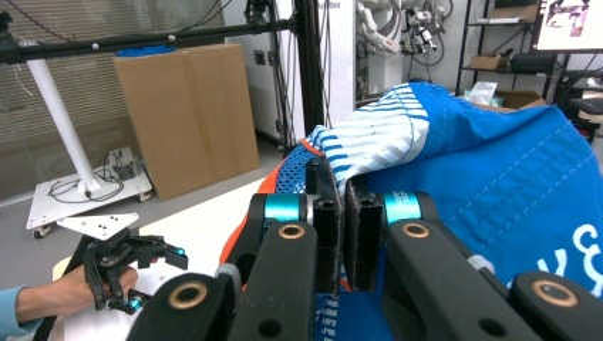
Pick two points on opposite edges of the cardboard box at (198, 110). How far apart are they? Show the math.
True size: about 74.3 cm
Opposite edges: (134, 130), (249, 95)
Apparent size = sqrt((249 - 134)^2 + (130 - 95)^2) = 120 px
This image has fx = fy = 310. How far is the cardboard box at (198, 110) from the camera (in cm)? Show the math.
Depth = focal length * true size / apparent size = 310 * 74.3 / 120 = 191.9 cm
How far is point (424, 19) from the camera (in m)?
2.848
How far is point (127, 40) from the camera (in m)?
1.046
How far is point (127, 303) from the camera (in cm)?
39.4
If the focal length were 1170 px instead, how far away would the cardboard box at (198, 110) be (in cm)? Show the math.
Depth = focal length * true size / apparent size = 1170 * 74.3 / 120 = 724.4 cm
